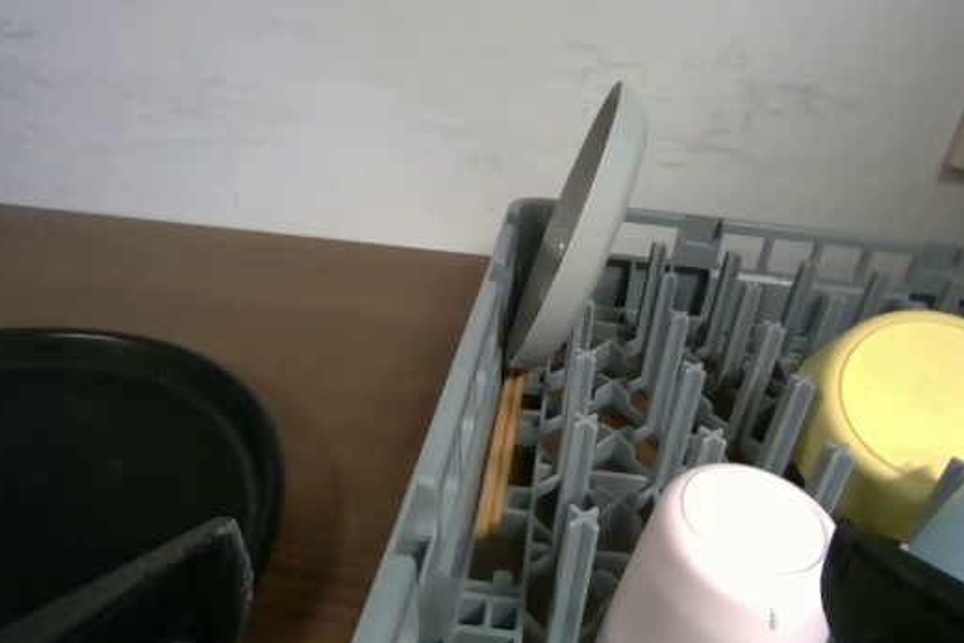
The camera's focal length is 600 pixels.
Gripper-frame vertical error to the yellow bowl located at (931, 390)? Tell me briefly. You'd move 72 mm down.
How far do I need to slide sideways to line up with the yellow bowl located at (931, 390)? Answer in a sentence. The left/right displacement of the yellow bowl located at (931, 390) relative to the tool tip is 188 mm to the right.
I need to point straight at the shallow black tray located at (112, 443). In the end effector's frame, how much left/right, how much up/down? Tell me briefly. Go 242 mm to the left and 129 mm down.
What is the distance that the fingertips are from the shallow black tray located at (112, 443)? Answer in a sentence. Distance from the claw tips to the shallow black tray located at (112, 443) is estimated at 345 mm.
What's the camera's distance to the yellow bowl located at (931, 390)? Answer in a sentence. The camera's distance to the yellow bowl located at (931, 390) comes out to 283 mm.
